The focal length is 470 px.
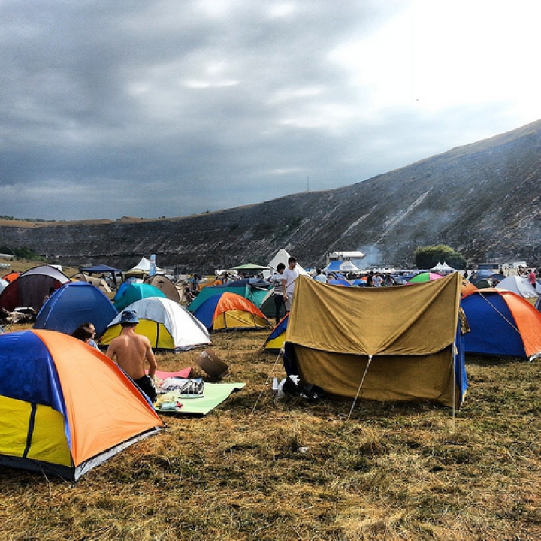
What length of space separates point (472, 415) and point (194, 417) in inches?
138

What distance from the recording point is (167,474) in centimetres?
432

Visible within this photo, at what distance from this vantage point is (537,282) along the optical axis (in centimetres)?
2086

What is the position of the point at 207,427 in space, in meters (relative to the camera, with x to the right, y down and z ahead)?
(-0.76, 1.87, 5.64)

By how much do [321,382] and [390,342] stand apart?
1175mm

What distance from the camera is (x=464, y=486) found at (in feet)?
13.0

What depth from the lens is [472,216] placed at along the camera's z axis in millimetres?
49281

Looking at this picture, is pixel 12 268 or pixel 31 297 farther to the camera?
pixel 12 268

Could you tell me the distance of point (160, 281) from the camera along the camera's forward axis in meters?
21.9

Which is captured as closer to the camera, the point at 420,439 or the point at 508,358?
the point at 420,439

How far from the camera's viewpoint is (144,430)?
513cm

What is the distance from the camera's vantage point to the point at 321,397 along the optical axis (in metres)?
6.77

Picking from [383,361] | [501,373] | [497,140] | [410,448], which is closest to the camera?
[410,448]

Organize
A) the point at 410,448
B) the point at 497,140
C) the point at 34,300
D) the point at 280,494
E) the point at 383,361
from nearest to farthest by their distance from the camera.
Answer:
the point at 280,494, the point at 410,448, the point at 383,361, the point at 34,300, the point at 497,140

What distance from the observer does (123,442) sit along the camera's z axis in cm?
480

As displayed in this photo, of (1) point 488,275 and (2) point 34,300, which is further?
(1) point 488,275

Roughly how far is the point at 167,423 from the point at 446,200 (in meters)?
55.2

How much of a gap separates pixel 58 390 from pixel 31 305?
15.7 meters

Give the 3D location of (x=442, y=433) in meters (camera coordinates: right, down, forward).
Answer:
(1.90, 1.80, 5.21)

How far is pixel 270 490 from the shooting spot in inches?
157

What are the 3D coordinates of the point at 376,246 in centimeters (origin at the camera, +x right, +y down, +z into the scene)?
(1213, -281, 5425)

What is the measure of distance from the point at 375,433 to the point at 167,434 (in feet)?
7.64

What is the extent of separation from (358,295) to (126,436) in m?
4.00
